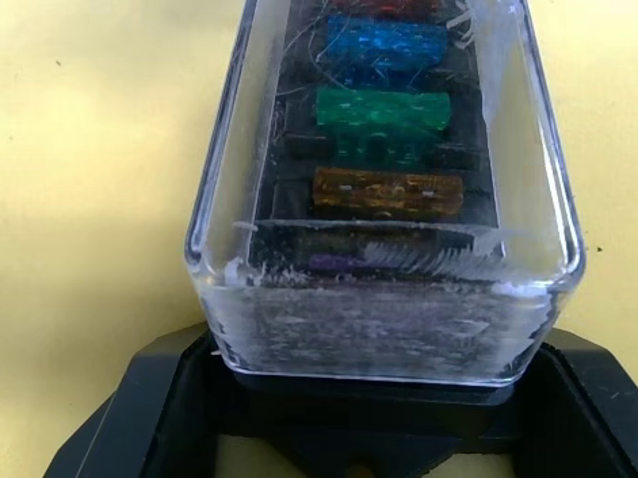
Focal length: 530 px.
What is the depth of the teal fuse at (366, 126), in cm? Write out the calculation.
Physical size ≈ 1.8 cm
Edges: (318, 124), (443, 130)
Size in pixels = sqrt((443 - 318)^2 + (130 - 124)^2) = 125 px
Depth = focal length * physical size / size in pixels = 530 * 1.8 / 125 = 7.6 cm
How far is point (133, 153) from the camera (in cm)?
12.5
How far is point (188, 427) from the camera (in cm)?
7.0
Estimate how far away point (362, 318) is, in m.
0.060
